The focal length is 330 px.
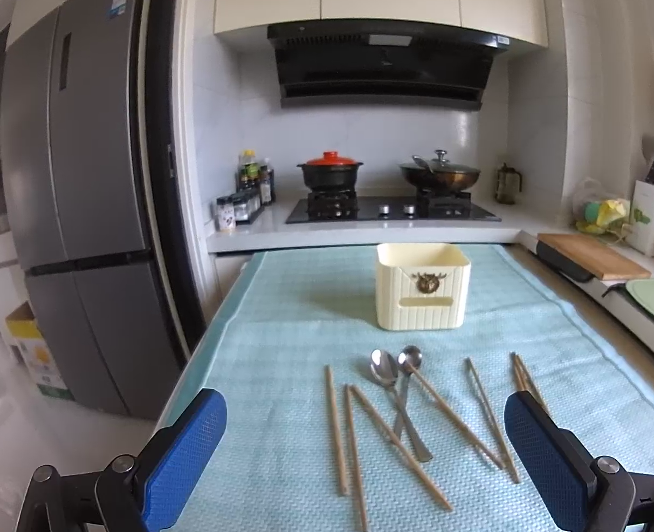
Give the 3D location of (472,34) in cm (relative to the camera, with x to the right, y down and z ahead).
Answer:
(49.1, -86.6, 92.1)

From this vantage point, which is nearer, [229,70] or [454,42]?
[454,42]

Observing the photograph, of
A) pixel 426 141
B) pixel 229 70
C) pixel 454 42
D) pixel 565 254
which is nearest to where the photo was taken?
pixel 565 254

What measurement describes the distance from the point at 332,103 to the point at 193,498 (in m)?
1.428

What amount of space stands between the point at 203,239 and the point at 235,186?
1.376 feet

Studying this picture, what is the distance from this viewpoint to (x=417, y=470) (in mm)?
305

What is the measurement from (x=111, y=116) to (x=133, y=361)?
906 millimetres

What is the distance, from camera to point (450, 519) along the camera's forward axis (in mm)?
241

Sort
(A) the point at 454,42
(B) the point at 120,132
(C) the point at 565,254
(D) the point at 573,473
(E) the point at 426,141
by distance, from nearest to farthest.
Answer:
(D) the point at 573,473
(C) the point at 565,254
(B) the point at 120,132
(A) the point at 454,42
(E) the point at 426,141

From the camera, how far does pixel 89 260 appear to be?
1.000 metres

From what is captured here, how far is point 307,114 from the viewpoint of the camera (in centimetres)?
140.5

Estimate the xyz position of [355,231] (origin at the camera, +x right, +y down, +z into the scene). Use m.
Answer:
(0.083, -0.105, 0.995)

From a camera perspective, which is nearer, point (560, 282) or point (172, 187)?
point (560, 282)

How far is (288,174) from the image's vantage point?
1502mm

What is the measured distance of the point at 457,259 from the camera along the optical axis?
1.957 feet

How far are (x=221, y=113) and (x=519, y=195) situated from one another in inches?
51.76

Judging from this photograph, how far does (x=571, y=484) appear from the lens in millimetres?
52

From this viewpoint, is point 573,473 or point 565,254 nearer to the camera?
point 573,473

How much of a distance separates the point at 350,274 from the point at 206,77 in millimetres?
826

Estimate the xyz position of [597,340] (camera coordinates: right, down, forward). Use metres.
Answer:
(0.522, 0.134, 0.478)

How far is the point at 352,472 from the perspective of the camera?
1.045ft

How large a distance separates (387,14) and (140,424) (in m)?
1.962

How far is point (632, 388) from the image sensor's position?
1.132 feet
